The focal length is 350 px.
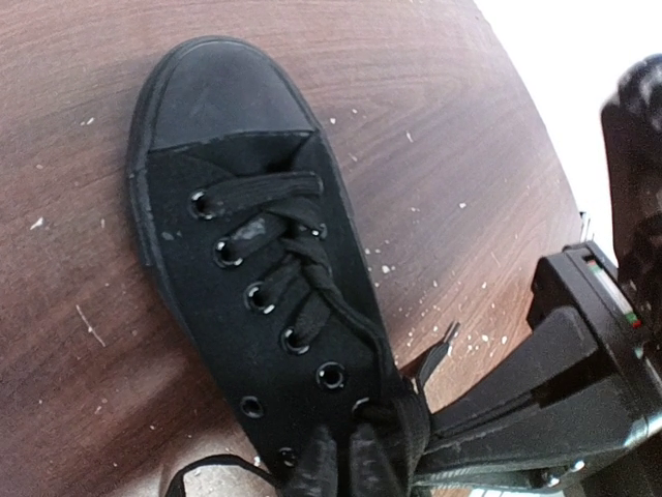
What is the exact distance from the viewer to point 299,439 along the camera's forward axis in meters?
0.097

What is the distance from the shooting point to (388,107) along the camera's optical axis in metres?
0.226

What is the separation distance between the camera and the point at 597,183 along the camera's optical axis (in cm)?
49.4

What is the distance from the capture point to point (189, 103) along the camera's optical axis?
0.096 m

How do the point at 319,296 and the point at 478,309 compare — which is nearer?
the point at 319,296

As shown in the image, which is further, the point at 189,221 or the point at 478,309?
the point at 478,309

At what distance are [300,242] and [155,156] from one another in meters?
0.054

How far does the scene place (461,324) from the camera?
0.231 m

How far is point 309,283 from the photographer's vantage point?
4.22 inches

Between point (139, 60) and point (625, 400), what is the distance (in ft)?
0.726

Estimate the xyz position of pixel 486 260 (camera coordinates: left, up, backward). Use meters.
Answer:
(-0.119, -0.001, -0.266)

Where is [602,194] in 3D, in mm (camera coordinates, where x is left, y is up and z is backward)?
(-471, 116, -496)

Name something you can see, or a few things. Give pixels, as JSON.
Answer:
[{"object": "black lace", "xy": [310, 271]}]

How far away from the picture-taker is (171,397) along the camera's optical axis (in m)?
0.117

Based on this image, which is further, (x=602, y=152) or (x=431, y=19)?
(x=602, y=152)

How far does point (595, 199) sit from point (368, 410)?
629mm

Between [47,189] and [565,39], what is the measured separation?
658 mm

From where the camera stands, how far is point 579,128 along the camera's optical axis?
0.467 meters
